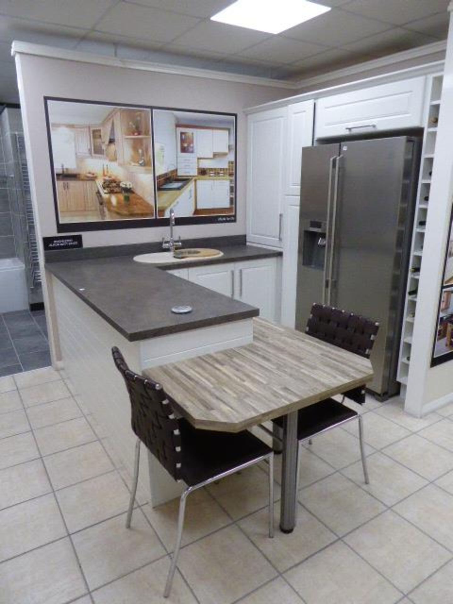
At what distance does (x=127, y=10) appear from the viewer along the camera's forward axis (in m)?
2.59

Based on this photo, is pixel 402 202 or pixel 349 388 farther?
pixel 402 202

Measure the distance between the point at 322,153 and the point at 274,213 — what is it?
916mm

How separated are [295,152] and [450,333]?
73.3 inches

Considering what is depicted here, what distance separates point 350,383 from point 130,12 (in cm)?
253

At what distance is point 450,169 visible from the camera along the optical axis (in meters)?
2.40

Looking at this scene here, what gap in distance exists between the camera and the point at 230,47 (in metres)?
3.29

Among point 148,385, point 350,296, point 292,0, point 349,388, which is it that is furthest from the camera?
point 350,296

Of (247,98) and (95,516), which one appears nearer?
(95,516)

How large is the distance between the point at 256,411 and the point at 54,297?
250 centimetres

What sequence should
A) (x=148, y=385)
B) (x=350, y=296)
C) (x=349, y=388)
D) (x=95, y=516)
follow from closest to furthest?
(x=148, y=385) < (x=349, y=388) < (x=95, y=516) < (x=350, y=296)

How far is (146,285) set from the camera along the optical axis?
8.53 ft

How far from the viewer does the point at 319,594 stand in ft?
5.30

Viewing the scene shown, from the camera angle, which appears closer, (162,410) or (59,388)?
(162,410)

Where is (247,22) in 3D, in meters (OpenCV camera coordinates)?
(0.14, -1.80, 2.76)

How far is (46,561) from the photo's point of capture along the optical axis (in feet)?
5.83

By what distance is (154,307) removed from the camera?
212 cm

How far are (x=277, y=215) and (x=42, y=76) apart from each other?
7.01ft

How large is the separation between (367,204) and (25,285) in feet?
13.4

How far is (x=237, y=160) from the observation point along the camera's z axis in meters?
4.12

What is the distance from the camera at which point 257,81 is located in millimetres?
3977

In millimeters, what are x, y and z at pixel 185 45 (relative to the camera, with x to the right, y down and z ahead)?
(-308, -1940, 3238)

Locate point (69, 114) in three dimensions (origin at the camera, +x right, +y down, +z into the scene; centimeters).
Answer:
(-118, -141, 323)
